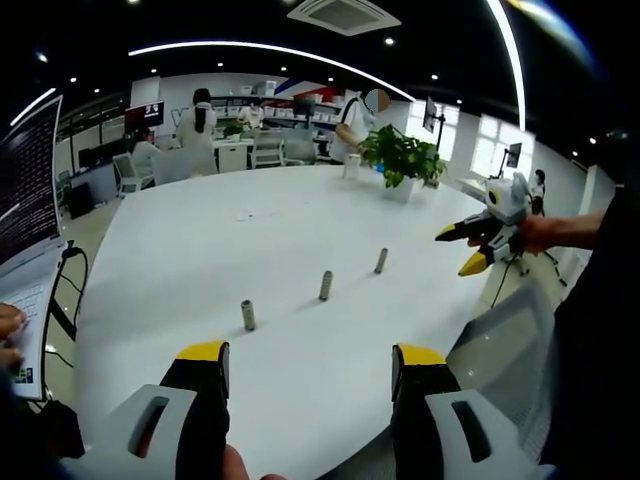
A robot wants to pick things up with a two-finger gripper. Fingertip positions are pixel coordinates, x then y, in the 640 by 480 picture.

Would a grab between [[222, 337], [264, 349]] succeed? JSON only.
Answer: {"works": false, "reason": "misses"}

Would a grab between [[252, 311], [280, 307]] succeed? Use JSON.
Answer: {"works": false, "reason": "finger_hits_object"}

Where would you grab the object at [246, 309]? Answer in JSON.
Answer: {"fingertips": [[236, 319], [261, 315]]}

